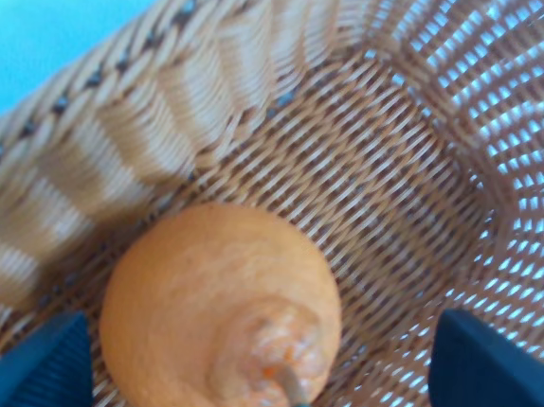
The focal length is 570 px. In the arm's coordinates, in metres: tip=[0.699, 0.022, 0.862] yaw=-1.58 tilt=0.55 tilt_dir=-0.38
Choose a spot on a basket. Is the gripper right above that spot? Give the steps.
Basket: pixel (223, 87)
Spot straight below the gripper: (232, 336)
Gap right in the image ≈ 0.004 m
Gap up in the image ≈ 0.079 m
Image right, in the arm's axes = (cos(yaw), sin(yaw)) = (cos(-1.58), sin(-1.58)) = (-0.009, -1.000)
Image up, in the arm's axes = (-sin(yaw), cos(yaw)) = (1.000, -0.009)
Move = gap right × image right + gap up × image up = 0.004 × (-0.009, -1.000) + 0.079 × (1.000, -0.009) = (0.079, -0.005) m
New position = tip + move = (0.699, 0.022) + (0.079, -0.005) = (0.778, 0.017) m
Length of the move = √(0.079² + (-0.005)²) = 0.079 m
Lined up (within 0.02 m)? 0.079 ≥ 0.02, so no
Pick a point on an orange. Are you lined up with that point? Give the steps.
Orange: pixel (220, 315)
Spot straight below the gripper: (232, 336)
Gap right in the image ≈ -0.002 m
Gap up in the image ≈ 0.005 m
Image right, in the arm's axes = (cos(yaw), sin(yaw)) = (cos(-1.58), sin(-1.58)) = (-0.009, -1.000)
Image up, in the arm's axes = (-sin(yaw), cos(yaw)) = (1.000, -0.009)
Move = gap right × image right + gap up × image up = -0.002 × (-0.009, -1.000) + 0.005 × (1.000, -0.009) = (0.005, 0.002) m
New position = tip + move = (0.699, 0.022) + (0.005, 0.002) = (0.704, 0.024) m
Length of the move = √(0.005² + 0.002²) = 0.005 m
Lined up (within 0.02 m)? 0.005 < 0.02, so yes
